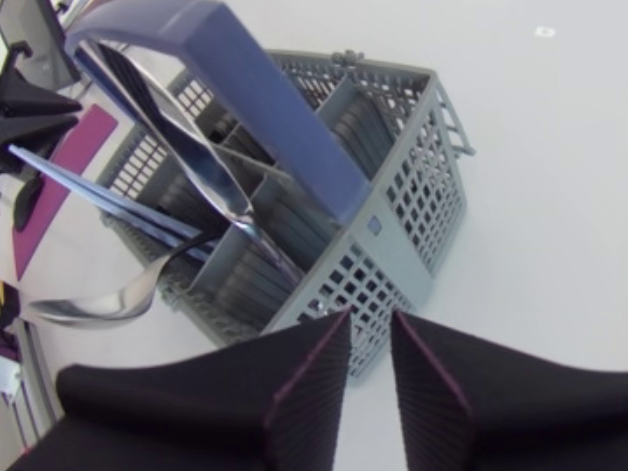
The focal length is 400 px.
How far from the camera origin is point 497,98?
0.925 feet

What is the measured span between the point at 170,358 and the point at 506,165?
31.1cm

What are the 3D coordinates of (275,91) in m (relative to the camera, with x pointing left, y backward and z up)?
(0.011, -0.104, 0.039)

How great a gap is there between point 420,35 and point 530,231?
24.9 centimetres

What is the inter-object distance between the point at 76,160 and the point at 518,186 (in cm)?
73.6

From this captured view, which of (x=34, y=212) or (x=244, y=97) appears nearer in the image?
(x=244, y=97)

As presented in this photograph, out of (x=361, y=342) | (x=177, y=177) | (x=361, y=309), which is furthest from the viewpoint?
(x=177, y=177)

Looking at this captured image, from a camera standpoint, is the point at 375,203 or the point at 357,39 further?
the point at 357,39

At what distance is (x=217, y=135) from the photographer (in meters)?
0.28

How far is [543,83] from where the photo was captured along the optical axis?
0.879 feet

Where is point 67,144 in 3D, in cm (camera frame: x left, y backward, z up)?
(55.4, -74.3, 18.8)

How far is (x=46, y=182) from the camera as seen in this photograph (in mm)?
708

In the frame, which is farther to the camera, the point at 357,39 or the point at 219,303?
the point at 357,39

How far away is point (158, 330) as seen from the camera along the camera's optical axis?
34.3 centimetres

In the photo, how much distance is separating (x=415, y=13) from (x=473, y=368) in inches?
17.07

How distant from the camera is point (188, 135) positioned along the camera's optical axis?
0.533 ft

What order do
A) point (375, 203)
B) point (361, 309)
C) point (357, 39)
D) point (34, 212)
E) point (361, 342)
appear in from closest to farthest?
point (375, 203)
point (361, 309)
point (361, 342)
point (357, 39)
point (34, 212)

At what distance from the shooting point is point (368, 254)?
0.574ft

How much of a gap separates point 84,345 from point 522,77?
522mm

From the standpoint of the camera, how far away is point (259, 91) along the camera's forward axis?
10.1 cm

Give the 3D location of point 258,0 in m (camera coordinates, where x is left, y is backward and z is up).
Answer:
(0.112, -0.605, 0.404)

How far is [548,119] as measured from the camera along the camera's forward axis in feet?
0.83

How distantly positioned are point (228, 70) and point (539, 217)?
0.21 m
